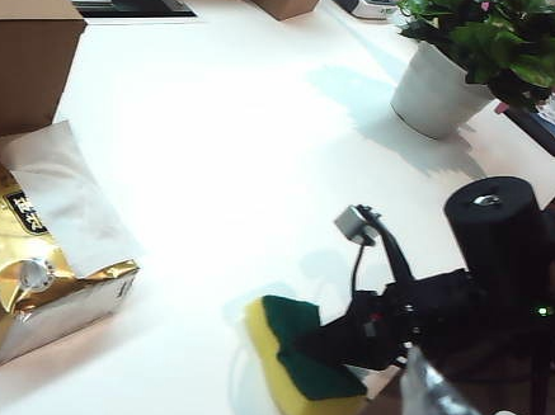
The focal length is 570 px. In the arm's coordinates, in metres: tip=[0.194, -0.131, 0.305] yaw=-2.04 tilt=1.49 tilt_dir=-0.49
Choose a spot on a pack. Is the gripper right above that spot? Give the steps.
Pack: pixel (10, 259)
Going straight down, the gripper lands: below the picture
Offset right in the picture ≈ -0.059 m
Offset up in the picture ≈ 0.210 m
Picture right, in the arm's axes = (cos(yaw), sin(yaw)) = (cos(-2.04), sin(-2.04)) = (-0.452, -0.892)
Picture up, in the arm's axes = (-sin(yaw), cos(yaw)) = (0.892, -0.452)
Move = offset right * picture right + offset up * picture up = -0.059 * (-0.452, -0.892) + 0.210 * (0.892, -0.452) = (0.214, -0.042) m
New position = tip + move = (0.194, -0.131) + (0.214, -0.042) = (0.408, -0.173) m
Distance to move = sqrt(0.214^2 + (-0.042)^2) = 0.218 m
Lined up (within 0.02 m)? 0.218 >= 0.02, so no
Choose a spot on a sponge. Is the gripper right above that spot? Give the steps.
Sponge: pixel (301, 359)
Going straight down, the gripper lands: below the picture
Offset right in the picture ≈ 0.177 m
Offset up in the picture ≈ 0.239 m
Picture right, in the arm's axes = (cos(yaw), sin(yaw)) = (cos(-2.04), sin(-2.04)) = (-0.452, -0.892)
Picture up, in the arm's axes = (-sin(yaw), cos(yaw)) = (0.892, -0.452)
Move = offset right * picture right + offset up * picture up = 0.177 * (-0.452, -0.892) + 0.239 * (0.892, -0.452) = (0.133, -0.266) m
New position = tip + move = (0.194, -0.131) + (0.133, -0.266) = (0.327, -0.397) m
Distance to move = sqrt(0.133^2 + (-0.266)^2) = 0.297 m
Lined up (within 0.02 m)? 0.297 >= 0.02, so no
